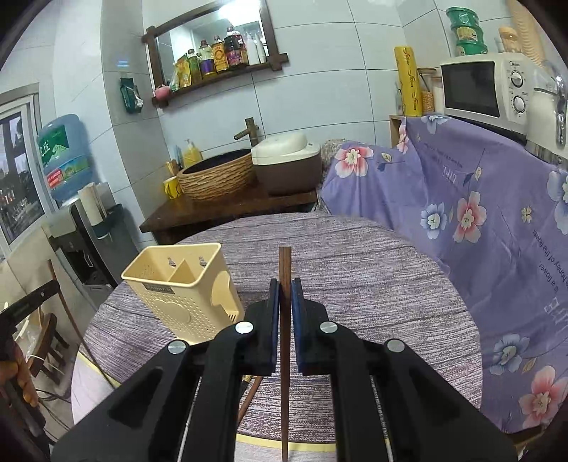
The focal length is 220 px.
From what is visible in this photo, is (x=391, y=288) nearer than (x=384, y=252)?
Yes

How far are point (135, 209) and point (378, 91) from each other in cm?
137.0

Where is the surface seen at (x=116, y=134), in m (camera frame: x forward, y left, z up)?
(0.688, 0.751, 0.424)

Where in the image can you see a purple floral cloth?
(479, 221)

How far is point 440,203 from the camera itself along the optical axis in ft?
2.125

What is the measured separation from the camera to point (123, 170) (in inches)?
30.20

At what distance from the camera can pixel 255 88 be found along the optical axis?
943mm

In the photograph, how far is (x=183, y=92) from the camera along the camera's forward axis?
89.2 cm

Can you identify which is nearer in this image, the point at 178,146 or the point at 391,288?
the point at 391,288

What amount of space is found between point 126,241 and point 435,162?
56.82 inches

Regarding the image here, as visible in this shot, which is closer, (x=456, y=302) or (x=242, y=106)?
(x=456, y=302)

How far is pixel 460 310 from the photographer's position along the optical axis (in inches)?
9.17

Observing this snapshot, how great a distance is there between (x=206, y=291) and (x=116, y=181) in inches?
37.99

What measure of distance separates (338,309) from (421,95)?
100.2 centimetres

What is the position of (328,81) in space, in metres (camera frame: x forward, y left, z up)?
(0.909, -0.226, 0.755)

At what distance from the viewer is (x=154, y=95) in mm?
907

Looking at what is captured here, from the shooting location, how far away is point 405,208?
2.242 ft

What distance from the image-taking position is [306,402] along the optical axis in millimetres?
198
